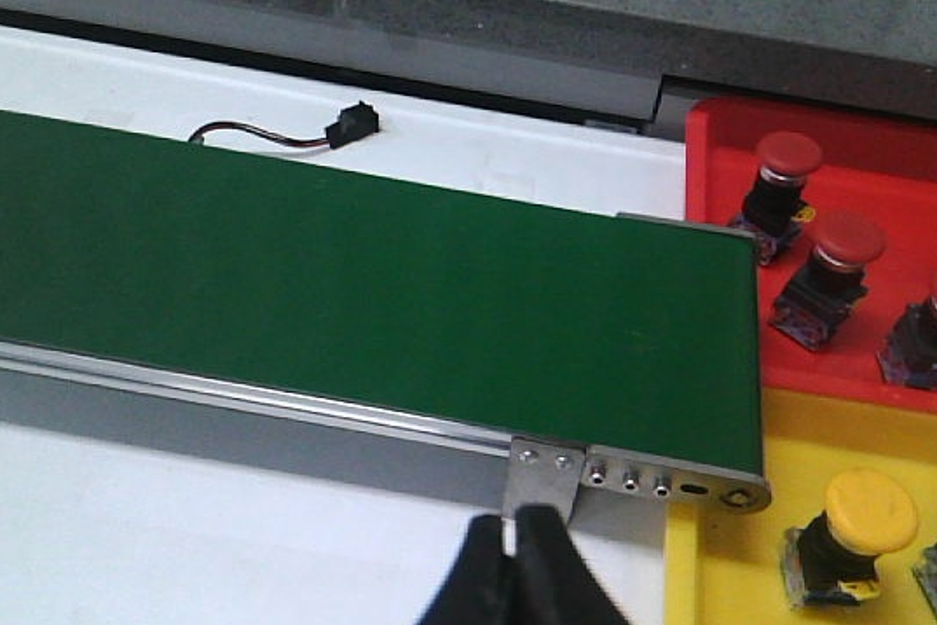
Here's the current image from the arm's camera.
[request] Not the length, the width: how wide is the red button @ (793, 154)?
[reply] Looks like 3.5 cm.
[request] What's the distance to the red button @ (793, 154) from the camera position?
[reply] Maybe 49.7 cm.
